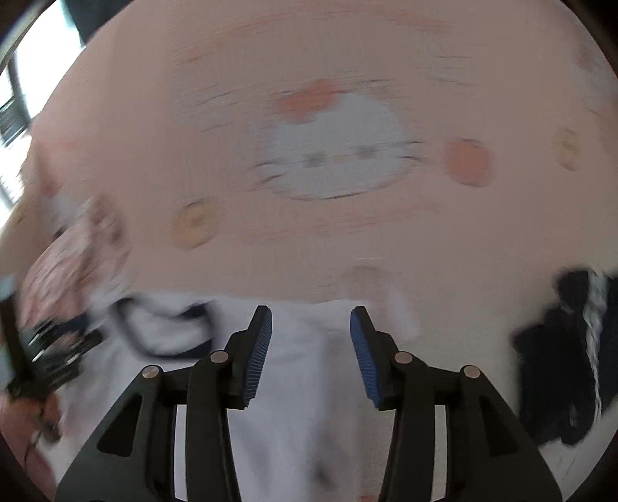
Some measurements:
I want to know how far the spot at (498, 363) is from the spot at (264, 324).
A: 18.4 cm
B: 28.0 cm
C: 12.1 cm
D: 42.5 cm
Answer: A
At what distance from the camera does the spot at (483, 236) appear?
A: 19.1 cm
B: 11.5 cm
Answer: A
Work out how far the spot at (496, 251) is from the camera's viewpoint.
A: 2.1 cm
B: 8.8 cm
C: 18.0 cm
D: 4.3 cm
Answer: C
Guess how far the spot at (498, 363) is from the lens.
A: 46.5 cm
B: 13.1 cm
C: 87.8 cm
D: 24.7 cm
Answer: B
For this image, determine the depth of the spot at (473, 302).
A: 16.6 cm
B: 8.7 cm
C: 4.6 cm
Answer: A
